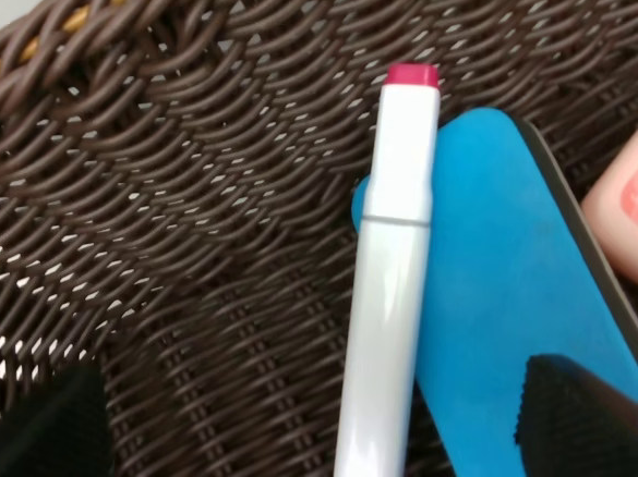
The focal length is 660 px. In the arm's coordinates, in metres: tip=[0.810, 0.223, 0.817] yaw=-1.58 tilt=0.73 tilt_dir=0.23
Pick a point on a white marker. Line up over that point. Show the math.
White marker: pixel (393, 282)
Where the gripper would land: (334, 387)
Offset right in the picture ≈ 0.015 m
Offset up in the picture ≈ 0.022 m
Picture right, in the arm's axes = (cos(yaw), sin(yaw)) = (cos(-1.58), sin(-1.58)) = (-0.009, -1.000)
Picture up, in the arm's axes = (-sin(yaw), cos(yaw)) = (1.000, -0.009)
Move = offset right × picture right + offset up × picture up = 0.015 × (-0.009, -1.000) + 0.022 × (1.000, -0.009) = (0.022, -0.015) m
Goal = tip + move = (0.810, 0.223) + (0.022, -0.015) = (0.832, 0.208) m
Distance to move = √(0.022² + (-0.015)²) = 0.027 m
Lined up already (within 0.02 m)? 0.027 ≥ 0.02, so no
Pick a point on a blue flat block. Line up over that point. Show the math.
Blue flat block: pixel (496, 282)
Where the gripper would land: (334, 387)
Offset right in the picture ≈ 0.037 m
Offset up in the picture ≈ 0.022 m
Picture right, in the arm's axes = (cos(yaw), sin(yaw)) = (cos(-1.58), sin(-1.58)) = (-0.009, -1.000)
Picture up, in the arm's axes = (-sin(yaw), cos(yaw)) = (1.000, -0.009)
Move = offset right × picture right + offset up × picture up = 0.037 × (-0.009, -1.000) + 0.022 × (1.000, -0.009) = (0.022, -0.037) m
Goal = tip + move = (0.810, 0.223) + (0.022, -0.037) = (0.832, 0.186) m
Distance to move = √(0.022² + (-0.037)²) = 0.043 m
Lined up already (within 0.02 m)? 0.043 ≥ 0.02, so no
